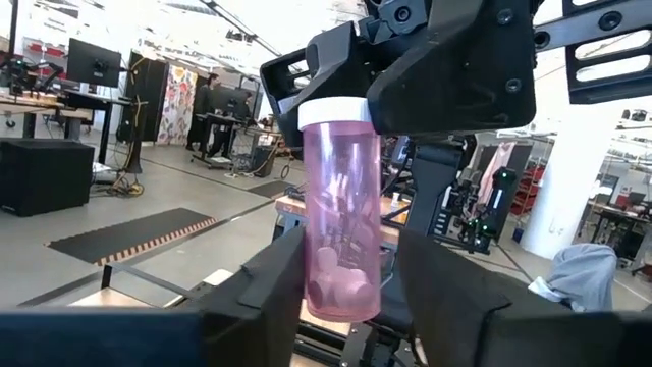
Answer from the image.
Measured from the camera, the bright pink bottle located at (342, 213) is 10 centimeters away.
